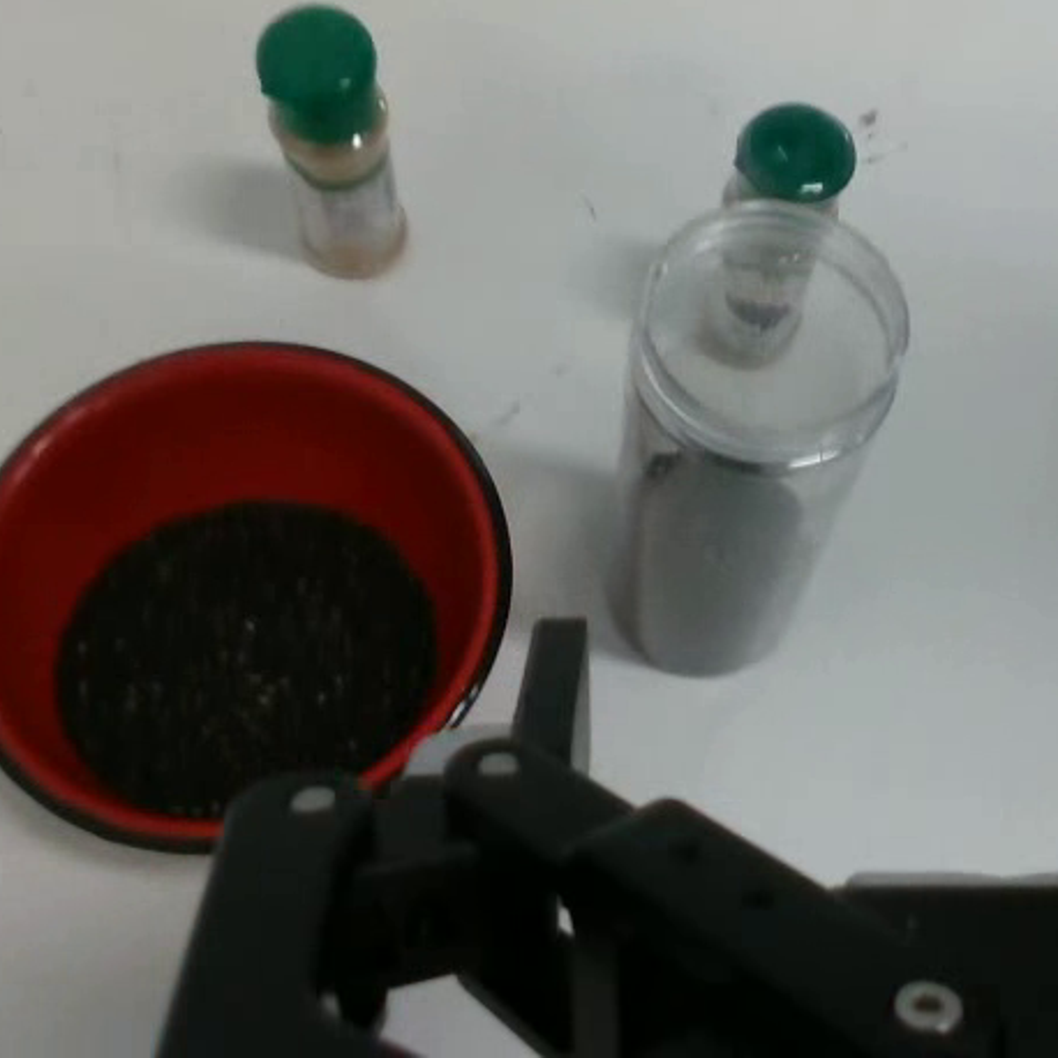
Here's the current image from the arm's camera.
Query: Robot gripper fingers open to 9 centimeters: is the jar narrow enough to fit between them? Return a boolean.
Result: True
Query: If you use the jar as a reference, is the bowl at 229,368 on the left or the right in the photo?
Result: Left
